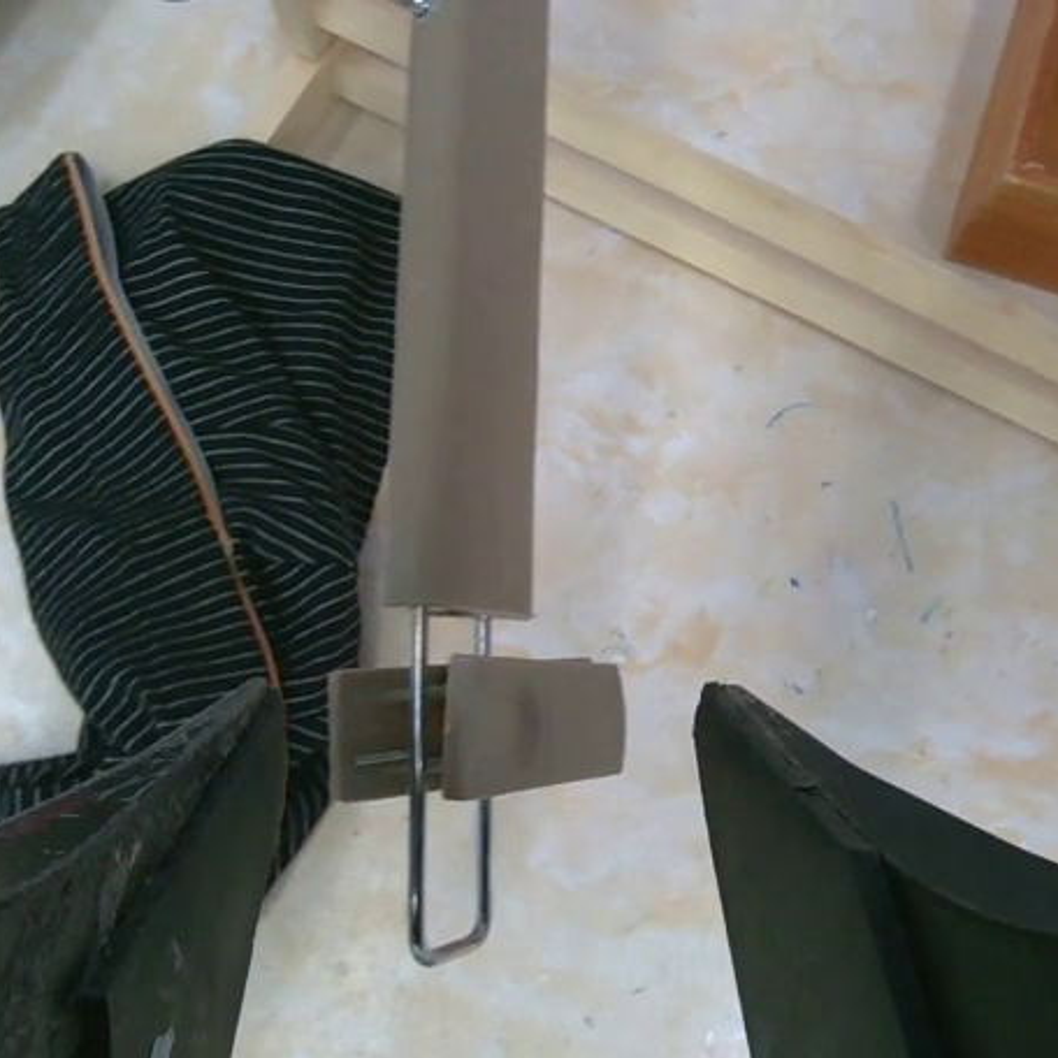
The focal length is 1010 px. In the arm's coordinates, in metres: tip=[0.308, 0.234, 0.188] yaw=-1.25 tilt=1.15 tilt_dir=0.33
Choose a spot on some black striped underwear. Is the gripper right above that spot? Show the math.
Black striped underwear: at (193, 319)
Spot straight below the gripper: (498, 702)
Gap right in the picture ≈ -0.105 m
Gap up in the picture ≈ 0.143 m
Picture right, in the arm's axes = (cos(yaw), sin(yaw)) = (cos(-1.25), sin(-1.25)) = (0.315, -0.949)
Picture up, in the arm's axes = (-sin(yaw), cos(yaw)) = (0.949, 0.315)
Move = gap right × picture right + gap up × picture up = -0.105 × (0.315, -0.949) + 0.143 × (0.949, 0.315) = (0.103, 0.145) m
Target = tip + move = (0.308, 0.234) + (0.103, 0.145) = (0.411, 0.379) m
Distance to move = √(0.103² + 0.145²) = 0.178 m
Lined up (within 0.02 m)? 0.178 ≥ 0.02, so no
